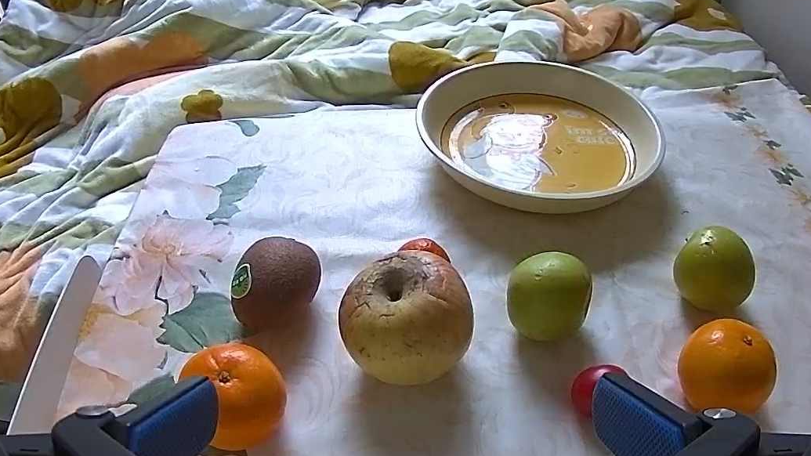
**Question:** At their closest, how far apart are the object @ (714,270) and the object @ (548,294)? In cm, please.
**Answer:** about 6.9cm

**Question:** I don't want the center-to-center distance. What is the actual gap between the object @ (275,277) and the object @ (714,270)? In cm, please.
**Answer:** about 21.6cm

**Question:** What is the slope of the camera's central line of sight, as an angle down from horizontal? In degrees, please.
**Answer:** about 43 deg

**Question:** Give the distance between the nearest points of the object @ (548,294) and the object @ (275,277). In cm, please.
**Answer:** about 10.7cm

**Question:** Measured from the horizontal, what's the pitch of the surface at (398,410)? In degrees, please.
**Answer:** about 0 deg

